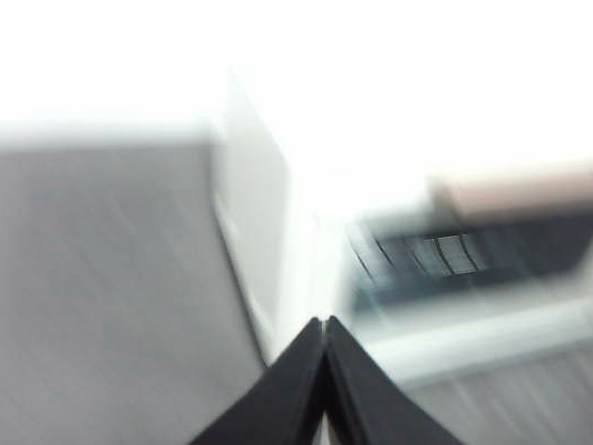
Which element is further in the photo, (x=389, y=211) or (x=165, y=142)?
(x=165, y=142)

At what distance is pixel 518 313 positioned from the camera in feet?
1.279

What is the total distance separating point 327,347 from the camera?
104 mm

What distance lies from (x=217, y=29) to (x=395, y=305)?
0.470 metres

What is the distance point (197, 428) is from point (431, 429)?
0.332 metres

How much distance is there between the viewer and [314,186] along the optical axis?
0.267 m

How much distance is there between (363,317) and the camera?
336 millimetres

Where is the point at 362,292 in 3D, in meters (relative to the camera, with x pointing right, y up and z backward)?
(0.042, -0.045, -0.322)

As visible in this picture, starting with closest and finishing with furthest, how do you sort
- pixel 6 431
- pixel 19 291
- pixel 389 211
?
pixel 389 211 → pixel 6 431 → pixel 19 291

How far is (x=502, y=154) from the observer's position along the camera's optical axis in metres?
0.305

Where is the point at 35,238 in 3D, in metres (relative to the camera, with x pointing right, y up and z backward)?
(-0.270, -0.016, -0.544)

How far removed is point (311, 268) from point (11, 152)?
0.557 m

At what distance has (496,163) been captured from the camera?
0.965ft

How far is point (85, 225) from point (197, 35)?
11.02 inches

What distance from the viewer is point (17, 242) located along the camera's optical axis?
0.534 metres

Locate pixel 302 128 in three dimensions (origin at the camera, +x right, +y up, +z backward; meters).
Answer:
(0.004, 0.059, -0.317)

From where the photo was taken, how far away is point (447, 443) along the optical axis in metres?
0.069

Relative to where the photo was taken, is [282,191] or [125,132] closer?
[282,191]

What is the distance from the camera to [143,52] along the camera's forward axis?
2.144 feet

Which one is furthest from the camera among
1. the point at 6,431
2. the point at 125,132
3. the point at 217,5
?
the point at 125,132

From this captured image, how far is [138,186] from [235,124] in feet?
0.878

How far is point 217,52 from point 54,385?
452 millimetres

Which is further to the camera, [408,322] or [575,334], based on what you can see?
[575,334]
